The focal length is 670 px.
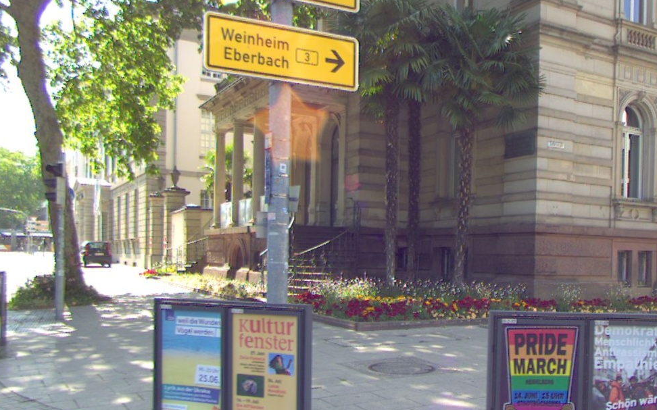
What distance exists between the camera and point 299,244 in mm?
18859

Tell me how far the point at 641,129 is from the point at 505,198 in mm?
4786

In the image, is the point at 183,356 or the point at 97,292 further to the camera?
the point at 97,292

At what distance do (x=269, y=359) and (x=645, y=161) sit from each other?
15.9 meters

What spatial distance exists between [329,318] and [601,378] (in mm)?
8220

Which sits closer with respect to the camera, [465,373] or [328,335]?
[465,373]

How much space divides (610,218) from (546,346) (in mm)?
13587

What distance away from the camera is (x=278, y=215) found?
772 centimetres

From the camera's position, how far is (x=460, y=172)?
16088 mm

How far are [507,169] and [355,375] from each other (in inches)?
409

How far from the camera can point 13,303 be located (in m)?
15.8

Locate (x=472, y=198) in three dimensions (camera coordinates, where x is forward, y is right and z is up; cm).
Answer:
(1797, 393, 19)

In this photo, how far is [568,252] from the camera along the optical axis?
16256mm

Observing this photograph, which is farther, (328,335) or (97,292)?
(97,292)

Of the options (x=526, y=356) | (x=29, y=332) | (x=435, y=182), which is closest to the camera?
(x=526, y=356)

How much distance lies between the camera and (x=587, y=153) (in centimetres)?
1678

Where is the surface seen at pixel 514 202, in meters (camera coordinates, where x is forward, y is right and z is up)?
(16.28, 4.65, 0.07)

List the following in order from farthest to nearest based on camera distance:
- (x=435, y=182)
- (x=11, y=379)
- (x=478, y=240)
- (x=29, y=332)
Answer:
(x=435, y=182) → (x=478, y=240) → (x=29, y=332) → (x=11, y=379)

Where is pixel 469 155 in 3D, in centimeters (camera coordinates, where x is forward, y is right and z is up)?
(1818, 388, 132)

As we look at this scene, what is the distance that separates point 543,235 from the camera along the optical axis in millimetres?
15800

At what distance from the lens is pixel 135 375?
765 centimetres

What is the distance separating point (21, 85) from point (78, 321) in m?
8.46

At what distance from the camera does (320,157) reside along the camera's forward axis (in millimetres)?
22659
